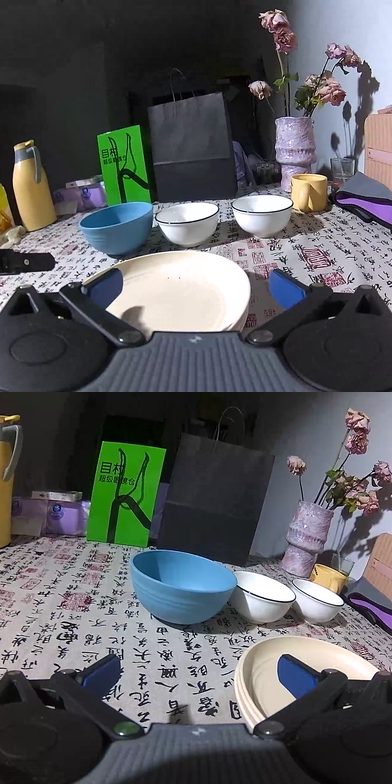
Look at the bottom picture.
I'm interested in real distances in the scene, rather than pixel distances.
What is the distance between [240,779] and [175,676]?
0.215 metres

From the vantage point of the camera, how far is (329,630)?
43.5 cm

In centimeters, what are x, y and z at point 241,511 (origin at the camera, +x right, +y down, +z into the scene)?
(12.2, -20.7, 63.7)

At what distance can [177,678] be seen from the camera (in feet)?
0.806

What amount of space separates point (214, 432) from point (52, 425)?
2028 mm

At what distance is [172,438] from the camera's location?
3.743 metres

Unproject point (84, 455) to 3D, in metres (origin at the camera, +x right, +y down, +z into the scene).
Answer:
(-1.820, -2.184, 3.343)

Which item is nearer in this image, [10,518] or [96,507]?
[10,518]

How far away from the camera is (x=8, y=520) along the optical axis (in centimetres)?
44.9

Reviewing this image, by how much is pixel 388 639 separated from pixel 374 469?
53.6cm

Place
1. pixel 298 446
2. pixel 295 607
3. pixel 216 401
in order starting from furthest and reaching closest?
pixel 216 401
pixel 298 446
pixel 295 607

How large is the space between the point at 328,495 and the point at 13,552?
88.5 centimetres

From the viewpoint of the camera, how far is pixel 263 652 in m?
0.274

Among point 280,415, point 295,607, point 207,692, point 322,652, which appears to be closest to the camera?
point 207,692

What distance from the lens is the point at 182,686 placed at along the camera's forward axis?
0.237 m

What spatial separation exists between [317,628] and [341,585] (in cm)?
22.5

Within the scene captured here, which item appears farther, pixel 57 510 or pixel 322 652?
pixel 57 510

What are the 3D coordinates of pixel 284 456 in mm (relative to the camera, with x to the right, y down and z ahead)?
(639, -965, 1546)

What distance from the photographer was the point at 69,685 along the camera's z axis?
0.080 m

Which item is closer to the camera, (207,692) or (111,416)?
(207,692)

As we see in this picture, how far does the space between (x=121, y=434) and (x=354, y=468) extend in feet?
13.416

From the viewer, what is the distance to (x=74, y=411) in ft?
7.279

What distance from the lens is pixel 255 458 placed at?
0.587 m
